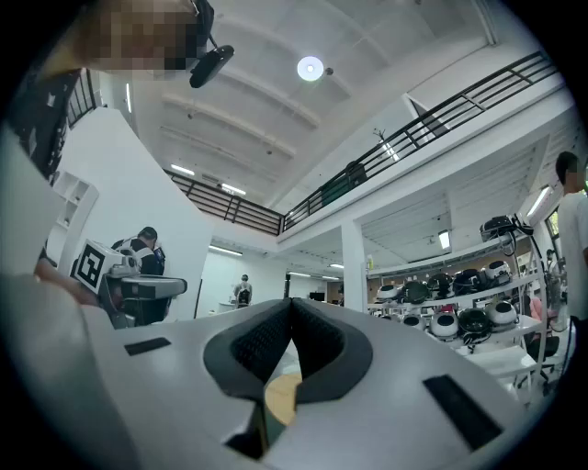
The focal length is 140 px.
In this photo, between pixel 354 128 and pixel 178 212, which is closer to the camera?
pixel 178 212

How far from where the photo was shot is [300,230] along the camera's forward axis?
3239 millimetres

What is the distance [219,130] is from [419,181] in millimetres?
6273

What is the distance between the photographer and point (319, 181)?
6.330m

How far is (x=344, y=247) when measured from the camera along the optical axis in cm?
207.0

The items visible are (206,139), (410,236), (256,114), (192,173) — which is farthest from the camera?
(192,173)

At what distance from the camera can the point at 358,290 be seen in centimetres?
169.2

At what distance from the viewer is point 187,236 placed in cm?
157.5

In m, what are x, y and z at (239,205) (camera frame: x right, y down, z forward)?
(-1.624, -0.789, 3.934)

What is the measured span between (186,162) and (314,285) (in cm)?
975.7

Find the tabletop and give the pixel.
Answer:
(280, 400)

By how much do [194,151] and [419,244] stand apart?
30.269 ft

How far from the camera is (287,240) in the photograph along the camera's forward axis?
3727 millimetres

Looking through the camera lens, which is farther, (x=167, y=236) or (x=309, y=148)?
(x=309, y=148)

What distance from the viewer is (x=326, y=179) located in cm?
616.6

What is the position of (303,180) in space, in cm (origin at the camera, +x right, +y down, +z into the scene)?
(46.4, -245.2, 638.9)

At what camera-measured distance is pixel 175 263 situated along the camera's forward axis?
4.535 ft

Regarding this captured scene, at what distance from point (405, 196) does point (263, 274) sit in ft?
15.416
